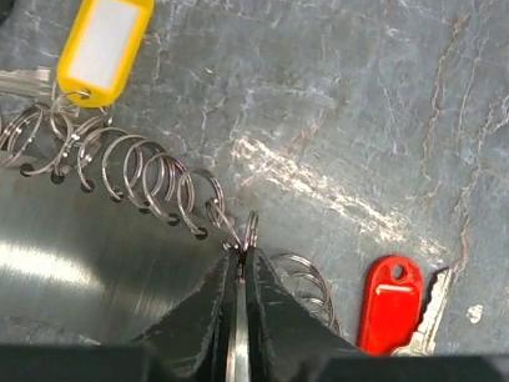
**To approach the red-headed key at pixel (393, 290) from its side facing toward the gripper, should you come in from the left or right, in the camera's view?**
left

**If the gripper were directly over the red-headed key at pixel (393, 290) but should be over the yellow-tagged key at pixel (112, 16), which way should it shift to correct the error, left or right?**
left

**Would shoving the yellow-tagged key at pixel (112, 16) leftward bring it closer to the middle of the picture?**
no

